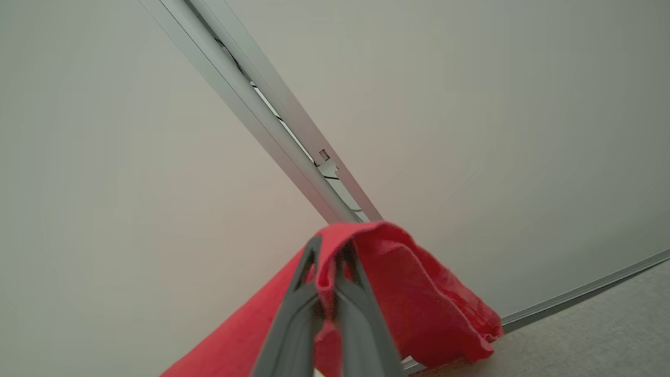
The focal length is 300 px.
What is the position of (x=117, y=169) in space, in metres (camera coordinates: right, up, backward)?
(-0.319, 0.029, -0.428)

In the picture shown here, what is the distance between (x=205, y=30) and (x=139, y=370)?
0.701 m

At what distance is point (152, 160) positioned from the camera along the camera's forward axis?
420 mm

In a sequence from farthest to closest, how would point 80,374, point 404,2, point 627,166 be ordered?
point 80,374 → point 627,166 → point 404,2

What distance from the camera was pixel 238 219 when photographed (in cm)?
44.7

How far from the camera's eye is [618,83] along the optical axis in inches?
13.64

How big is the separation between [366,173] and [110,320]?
584 millimetres

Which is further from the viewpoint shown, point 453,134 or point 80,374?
point 80,374

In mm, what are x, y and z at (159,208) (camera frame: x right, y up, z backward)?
(-270, -30, -449)

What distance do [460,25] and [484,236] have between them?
277mm

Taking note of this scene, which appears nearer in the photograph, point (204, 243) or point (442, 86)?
point (442, 86)

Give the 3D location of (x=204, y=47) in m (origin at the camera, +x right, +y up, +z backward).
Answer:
(-0.156, 0.166, -0.364)

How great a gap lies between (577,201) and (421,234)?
0.208 m

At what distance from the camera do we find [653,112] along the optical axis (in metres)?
0.354

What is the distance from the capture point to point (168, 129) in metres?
0.402

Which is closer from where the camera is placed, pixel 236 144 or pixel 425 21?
pixel 425 21

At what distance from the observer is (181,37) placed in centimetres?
36.0

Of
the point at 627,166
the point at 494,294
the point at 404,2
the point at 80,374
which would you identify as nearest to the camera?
the point at 404,2

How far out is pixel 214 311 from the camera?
52.3cm

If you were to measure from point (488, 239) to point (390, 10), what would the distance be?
328 mm

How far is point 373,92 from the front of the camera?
374 mm

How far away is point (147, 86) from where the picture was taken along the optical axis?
38.3 centimetres

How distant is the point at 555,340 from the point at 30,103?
65.0cm
